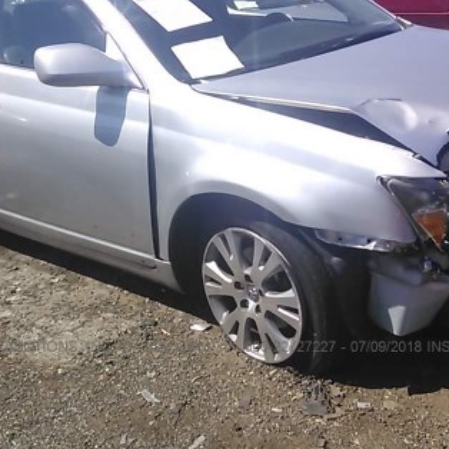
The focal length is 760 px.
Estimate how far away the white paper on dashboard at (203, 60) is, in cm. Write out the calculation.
Edge pixels: (172, 48), (243, 67)
True size ≈ 32.4 cm
Size in pixels = sqrt((243 - 172)^2 + (67 - 48)^2) = 73 px
Depth = focal length * true size / size in pixels = 760 * 32.4 / 73 = 337.3 cm
